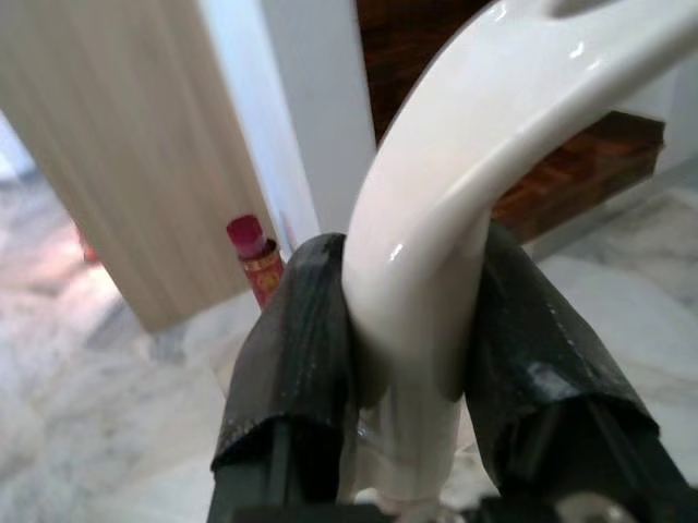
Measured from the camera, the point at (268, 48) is 694 millimeters away.
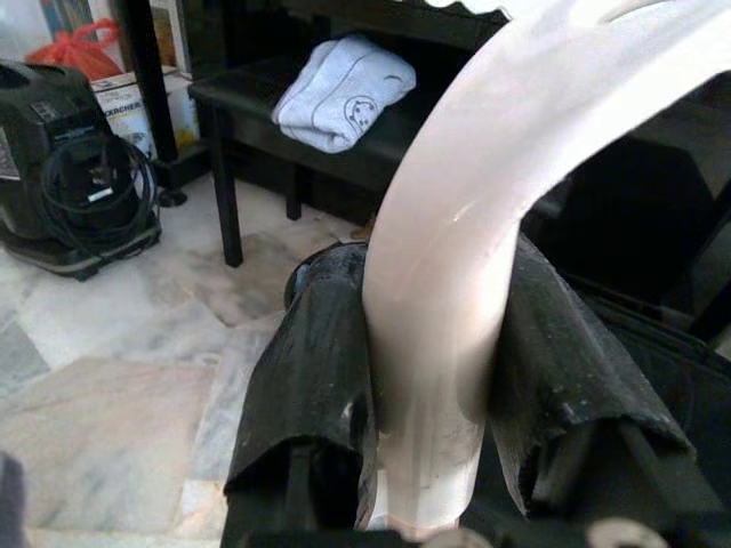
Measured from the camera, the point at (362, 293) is 69 millimeters away.
